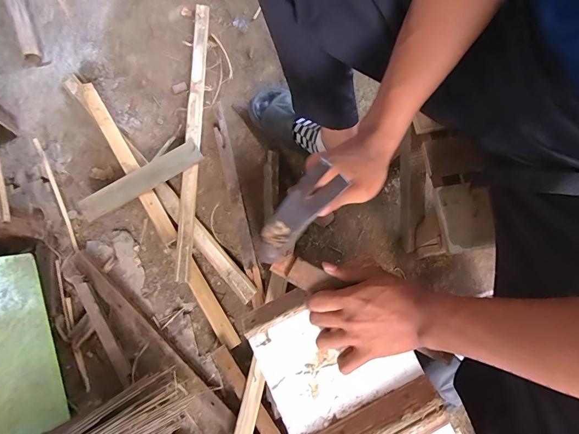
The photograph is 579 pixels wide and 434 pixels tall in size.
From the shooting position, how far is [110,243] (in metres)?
0.78

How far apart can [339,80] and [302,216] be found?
34.8 cm

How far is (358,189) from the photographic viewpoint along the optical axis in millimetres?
373

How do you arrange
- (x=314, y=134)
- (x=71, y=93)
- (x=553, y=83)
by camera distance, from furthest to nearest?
(x=71, y=93)
(x=314, y=134)
(x=553, y=83)

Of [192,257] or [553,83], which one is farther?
[192,257]

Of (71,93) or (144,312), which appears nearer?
(144,312)

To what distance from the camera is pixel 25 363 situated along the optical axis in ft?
2.08

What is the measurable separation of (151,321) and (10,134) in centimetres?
54.5

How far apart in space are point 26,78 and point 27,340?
2.006 feet

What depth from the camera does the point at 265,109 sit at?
78.5cm

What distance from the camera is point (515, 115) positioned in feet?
1.24

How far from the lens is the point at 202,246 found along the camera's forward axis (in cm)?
75.1

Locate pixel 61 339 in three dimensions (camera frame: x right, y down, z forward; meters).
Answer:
(-0.447, 0.242, 0.727)

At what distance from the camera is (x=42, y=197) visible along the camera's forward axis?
78.9 centimetres

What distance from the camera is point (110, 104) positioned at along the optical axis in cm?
85.7

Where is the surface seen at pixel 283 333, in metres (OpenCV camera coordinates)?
(-0.006, 0.145, 0.435)

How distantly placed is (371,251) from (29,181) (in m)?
0.76

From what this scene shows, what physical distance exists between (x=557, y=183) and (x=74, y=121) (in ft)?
3.11

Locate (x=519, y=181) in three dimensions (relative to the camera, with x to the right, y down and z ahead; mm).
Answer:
(269, -41, 385)

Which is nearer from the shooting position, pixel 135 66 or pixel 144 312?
pixel 144 312

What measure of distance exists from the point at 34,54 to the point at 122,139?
0.31m

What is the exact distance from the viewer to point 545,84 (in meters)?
0.36

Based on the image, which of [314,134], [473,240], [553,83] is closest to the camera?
[553,83]
